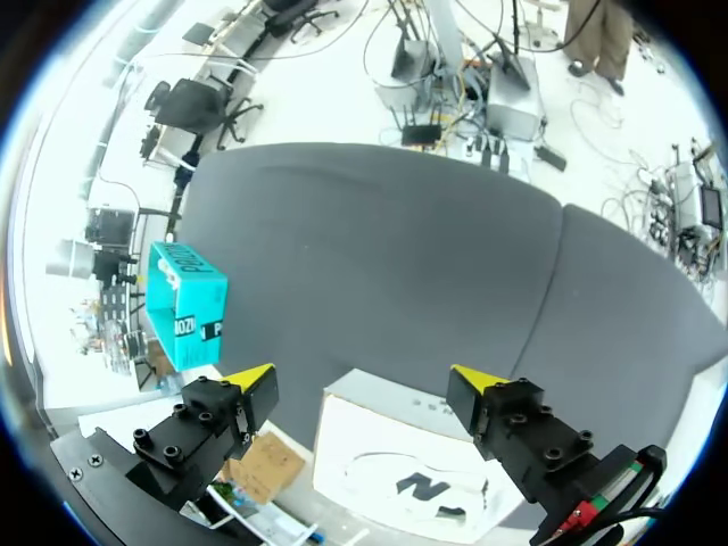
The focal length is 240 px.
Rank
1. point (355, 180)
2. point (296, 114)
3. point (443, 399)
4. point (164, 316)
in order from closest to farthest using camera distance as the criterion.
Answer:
point (443, 399)
point (355, 180)
point (164, 316)
point (296, 114)

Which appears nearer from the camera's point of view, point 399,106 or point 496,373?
point 496,373

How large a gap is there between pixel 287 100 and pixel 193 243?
1.663 metres

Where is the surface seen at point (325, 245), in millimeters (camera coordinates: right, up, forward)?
(-75, 66, 457)

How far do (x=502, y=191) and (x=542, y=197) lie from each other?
72mm

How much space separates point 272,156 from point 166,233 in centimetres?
299.1

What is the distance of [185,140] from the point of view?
2103 mm

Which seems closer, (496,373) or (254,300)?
(496,373)

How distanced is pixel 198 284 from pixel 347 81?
1.710 meters

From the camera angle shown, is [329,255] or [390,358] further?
[329,255]

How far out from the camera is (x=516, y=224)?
314 mm

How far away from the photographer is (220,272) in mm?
612

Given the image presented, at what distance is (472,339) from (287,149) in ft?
1.898

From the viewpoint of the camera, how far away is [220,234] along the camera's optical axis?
62.5 centimetres

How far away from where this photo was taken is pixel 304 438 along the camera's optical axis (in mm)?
483

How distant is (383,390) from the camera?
36.0 cm

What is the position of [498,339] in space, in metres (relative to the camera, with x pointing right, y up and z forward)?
(0.209, -0.094, 0.324)

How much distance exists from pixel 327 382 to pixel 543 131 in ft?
4.621

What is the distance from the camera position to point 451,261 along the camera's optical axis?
14.18 inches

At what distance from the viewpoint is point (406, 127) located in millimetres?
1027

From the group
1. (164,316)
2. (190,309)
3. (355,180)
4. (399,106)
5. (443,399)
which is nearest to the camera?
(443,399)

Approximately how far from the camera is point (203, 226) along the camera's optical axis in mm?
681

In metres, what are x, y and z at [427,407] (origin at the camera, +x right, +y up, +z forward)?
(0.096, -0.197, 0.323)
